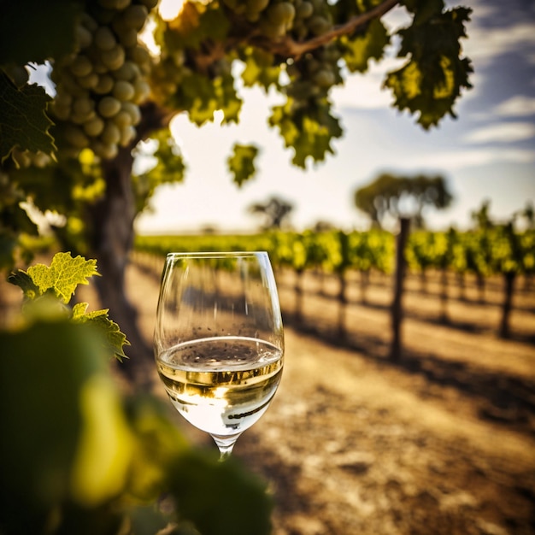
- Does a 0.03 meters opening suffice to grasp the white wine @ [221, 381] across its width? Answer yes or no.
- no
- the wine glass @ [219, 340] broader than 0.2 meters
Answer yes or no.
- no
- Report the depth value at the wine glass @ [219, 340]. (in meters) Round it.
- 0.42 meters
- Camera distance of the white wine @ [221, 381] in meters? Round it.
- 0.39 meters
